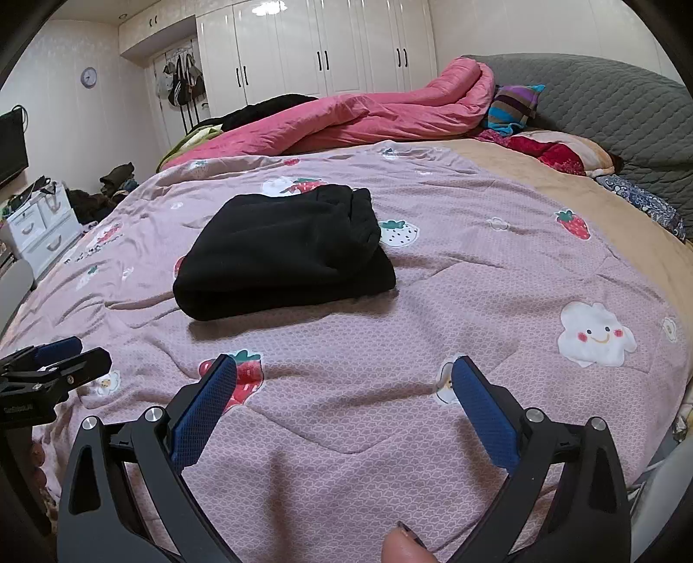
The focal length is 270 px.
1. Depth reading at the surface at x=411, y=216?
It's about 34.7 centimetres away.
2. camera distance: the surface at x=354, y=137 less than the surface at x=258, y=378?
Nope.
3. Estimate depth: the surface at x=352, y=276.
The surface at x=352, y=276 sits about 21.3 centimetres away.
4. As seen in the photo, which lies farther from the camera: the surface at x=365, y=59 or the surface at x=512, y=88?
the surface at x=365, y=59
5. distance from camera to the surface at x=209, y=409?
Roughly 8.0 centimetres.
6. Using depth, how far is the surface at x=512, y=88 from the surface at x=258, y=378?
I'd say 147.2 centimetres.
